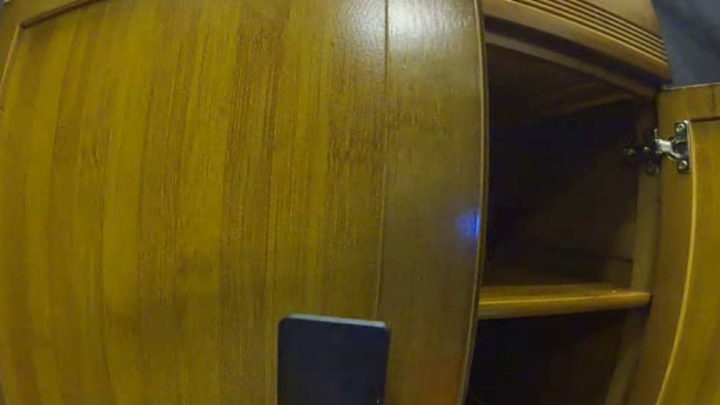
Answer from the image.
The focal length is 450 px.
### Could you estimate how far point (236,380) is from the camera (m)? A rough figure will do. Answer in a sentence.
I'd estimate 0.17 m.

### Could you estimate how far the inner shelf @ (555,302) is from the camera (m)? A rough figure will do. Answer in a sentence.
I'd estimate 0.30 m.

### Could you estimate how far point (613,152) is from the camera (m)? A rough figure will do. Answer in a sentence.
I'd estimate 0.41 m.

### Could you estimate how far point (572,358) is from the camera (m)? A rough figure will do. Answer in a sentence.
I'd estimate 0.44 m.

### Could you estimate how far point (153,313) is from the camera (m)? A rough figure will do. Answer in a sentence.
I'd estimate 0.17 m.

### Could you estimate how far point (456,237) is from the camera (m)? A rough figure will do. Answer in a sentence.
I'd estimate 0.14 m.

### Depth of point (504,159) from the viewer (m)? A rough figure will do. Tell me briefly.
About 0.61 m from the camera.

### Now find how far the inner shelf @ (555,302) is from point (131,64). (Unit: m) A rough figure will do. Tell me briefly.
Just about 0.32 m.

